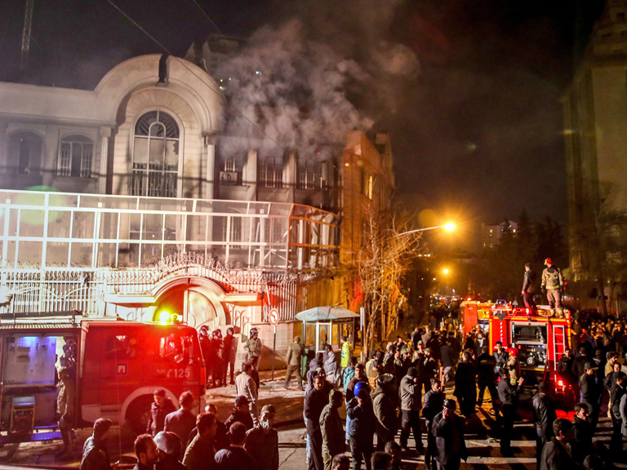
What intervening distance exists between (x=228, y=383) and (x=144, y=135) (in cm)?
1364

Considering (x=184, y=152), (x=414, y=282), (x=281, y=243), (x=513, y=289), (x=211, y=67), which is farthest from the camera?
(x=513, y=289)

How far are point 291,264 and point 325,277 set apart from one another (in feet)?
8.96

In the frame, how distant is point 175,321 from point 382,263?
50.3ft

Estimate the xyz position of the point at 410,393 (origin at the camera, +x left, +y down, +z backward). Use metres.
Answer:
(-1.72, 2.81, -8.71)

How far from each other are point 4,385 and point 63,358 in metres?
1.08

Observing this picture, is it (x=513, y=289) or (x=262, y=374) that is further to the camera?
(x=513, y=289)

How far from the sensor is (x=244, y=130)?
2406 cm

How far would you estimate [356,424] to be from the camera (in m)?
7.35

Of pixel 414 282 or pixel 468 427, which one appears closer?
pixel 468 427

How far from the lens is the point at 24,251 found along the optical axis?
68.4 ft

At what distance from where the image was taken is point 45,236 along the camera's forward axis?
63.6ft

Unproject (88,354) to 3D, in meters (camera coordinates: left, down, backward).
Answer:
(4.30, 2.29, -9.58)

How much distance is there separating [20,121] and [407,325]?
26.4 meters

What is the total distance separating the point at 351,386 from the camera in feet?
28.4

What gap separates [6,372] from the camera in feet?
30.3

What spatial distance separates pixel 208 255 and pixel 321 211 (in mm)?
7247

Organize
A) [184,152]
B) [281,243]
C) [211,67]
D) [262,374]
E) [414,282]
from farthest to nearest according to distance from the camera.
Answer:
[414,282] → [211,67] → [184,152] → [281,243] → [262,374]

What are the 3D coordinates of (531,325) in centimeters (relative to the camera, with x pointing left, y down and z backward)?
(-563, 232, -1258)

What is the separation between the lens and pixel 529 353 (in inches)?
502

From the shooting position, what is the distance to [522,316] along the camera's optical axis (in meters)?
12.8

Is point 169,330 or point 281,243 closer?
point 169,330

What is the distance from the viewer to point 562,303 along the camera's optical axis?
42.7 feet
